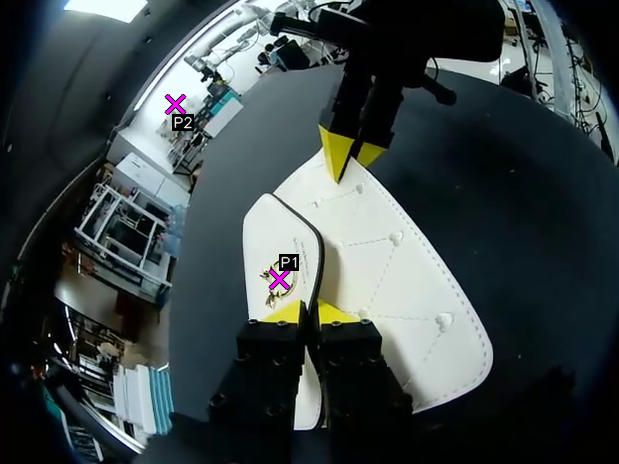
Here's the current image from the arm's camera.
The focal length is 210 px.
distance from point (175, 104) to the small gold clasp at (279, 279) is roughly 5878 mm
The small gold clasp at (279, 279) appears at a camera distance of 135 mm.
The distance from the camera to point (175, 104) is 3736 mm.
